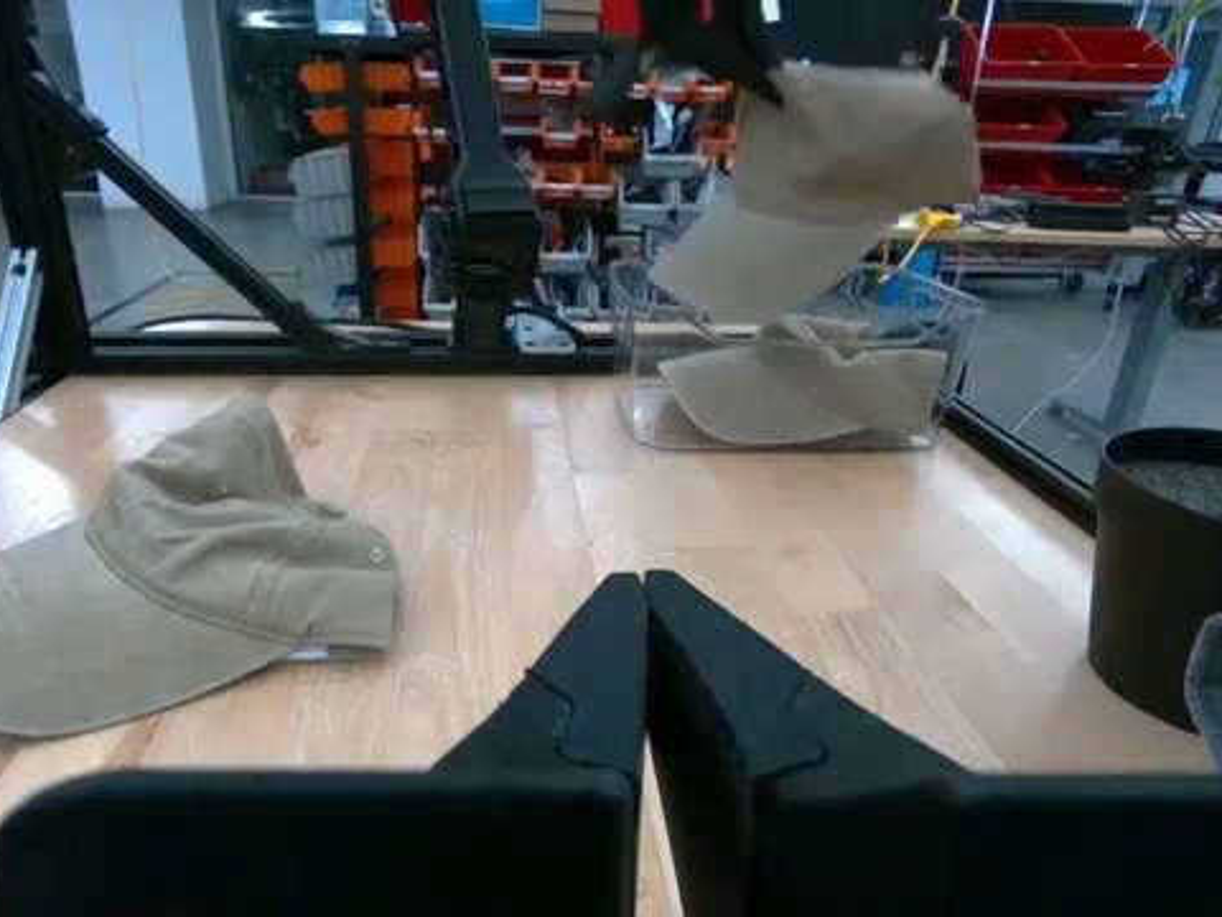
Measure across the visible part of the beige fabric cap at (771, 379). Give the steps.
Actual size ~ 19.3 cm
Opposite edges: (665, 379), (943, 379)
Size in pixels = 943 - 665 = 278 px
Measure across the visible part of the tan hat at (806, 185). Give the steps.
Actual size ~ 12.4 cm
Opposite edges: (751, 95), (853, 263)
Size in pixels = sqrt((853 - 751)**2 + (263 - 95)**2) = 197 px
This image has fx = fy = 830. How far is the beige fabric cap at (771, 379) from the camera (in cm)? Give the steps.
Distance = focal length * actual size / size in pixels = 830 * 19.3 / 278 = 57.6 cm
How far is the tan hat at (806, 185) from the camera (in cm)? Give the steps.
Distance = focal length * actual size / size in pixels = 830 * 12.4 / 197 = 52.2 cm
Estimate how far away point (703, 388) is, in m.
0.575
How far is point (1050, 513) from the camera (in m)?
0.509
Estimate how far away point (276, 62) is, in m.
4.423
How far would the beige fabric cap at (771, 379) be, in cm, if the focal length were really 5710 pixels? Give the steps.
Distance = focal length * actual size / size in pixels = 5710 * 19.3 / 278 = 396.4 cm
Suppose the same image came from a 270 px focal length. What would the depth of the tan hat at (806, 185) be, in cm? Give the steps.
Distance = focal length * actual size / size in pixels = 270 * 12.4 / 197 = 17.0 cm
